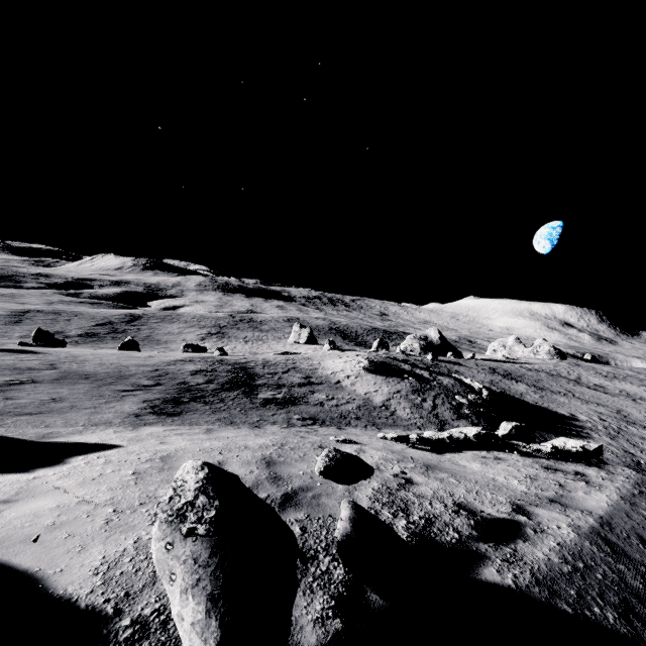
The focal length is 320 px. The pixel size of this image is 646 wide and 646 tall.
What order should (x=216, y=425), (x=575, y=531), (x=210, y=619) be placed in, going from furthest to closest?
(x=216, y=425), (x=575, y=531), (x=210, y=619)

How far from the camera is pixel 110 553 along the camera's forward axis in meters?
3.65

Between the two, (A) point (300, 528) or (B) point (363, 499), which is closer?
(A) point (300, 528)

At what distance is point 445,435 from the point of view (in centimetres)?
1060

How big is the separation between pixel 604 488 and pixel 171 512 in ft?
27.5

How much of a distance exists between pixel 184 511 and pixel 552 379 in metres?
66.5

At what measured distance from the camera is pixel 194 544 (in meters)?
2.85

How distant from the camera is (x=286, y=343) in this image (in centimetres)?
6931

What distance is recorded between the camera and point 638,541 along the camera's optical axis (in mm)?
5297

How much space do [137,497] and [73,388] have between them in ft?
37.6

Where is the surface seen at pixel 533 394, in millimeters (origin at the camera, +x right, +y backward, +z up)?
(26612, -40844, -8998)

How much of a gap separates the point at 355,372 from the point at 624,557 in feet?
80.5

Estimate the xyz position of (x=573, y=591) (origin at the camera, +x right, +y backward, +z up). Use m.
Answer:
(3.04, -3.91, -3.26)

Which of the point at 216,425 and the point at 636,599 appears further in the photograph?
the point at 216,425

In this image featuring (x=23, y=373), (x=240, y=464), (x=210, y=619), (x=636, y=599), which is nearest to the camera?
(x=210, y=619)

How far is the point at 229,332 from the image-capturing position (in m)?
76.2

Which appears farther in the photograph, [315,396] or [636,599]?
[315,396]

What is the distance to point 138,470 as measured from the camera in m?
5.86

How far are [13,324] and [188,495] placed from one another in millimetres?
69106

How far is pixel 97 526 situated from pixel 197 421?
8073mm

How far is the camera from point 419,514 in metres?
5.43

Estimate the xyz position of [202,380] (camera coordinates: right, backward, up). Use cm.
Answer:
(-717, -1920, -339)

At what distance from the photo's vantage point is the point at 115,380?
52.3 feet
